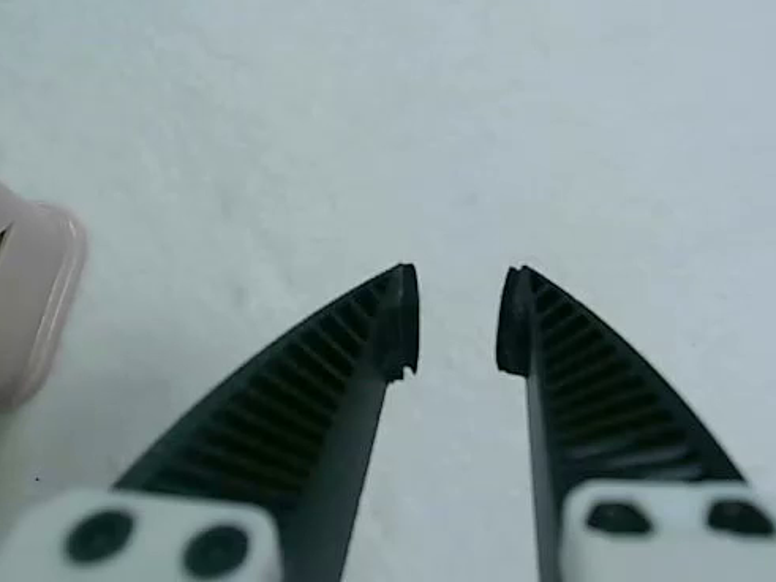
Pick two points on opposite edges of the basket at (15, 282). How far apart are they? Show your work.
Physical span: about 7.0 cm
Edges: (15, 193), (15, 405)
Span in pixels = 405 - 193 = 212 px
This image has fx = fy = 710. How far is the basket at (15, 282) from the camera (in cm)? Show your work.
Depth = focal length * physical span / span in pixels = 710 * 7.0 / 212 = 23.4 cm
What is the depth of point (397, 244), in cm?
27.1
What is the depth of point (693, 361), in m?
0.27
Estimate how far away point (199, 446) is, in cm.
9.0
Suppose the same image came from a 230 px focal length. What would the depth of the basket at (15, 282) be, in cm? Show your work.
Depth = focal length * physical span / span in pixels = 230 * 7.0 / 212 = 7.6 cm
